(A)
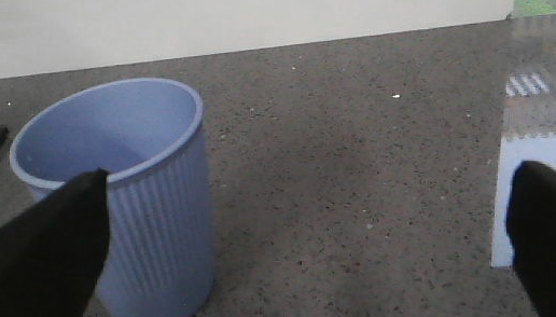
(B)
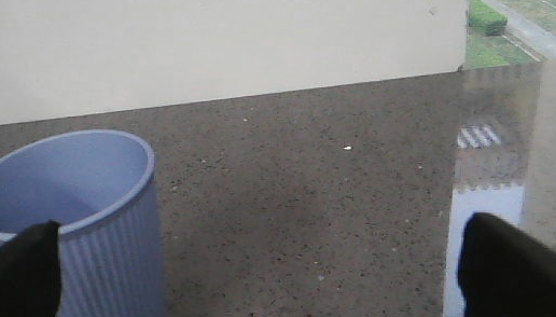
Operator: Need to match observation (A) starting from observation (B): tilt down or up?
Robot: Down
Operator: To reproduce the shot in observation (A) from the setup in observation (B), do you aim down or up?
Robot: Down
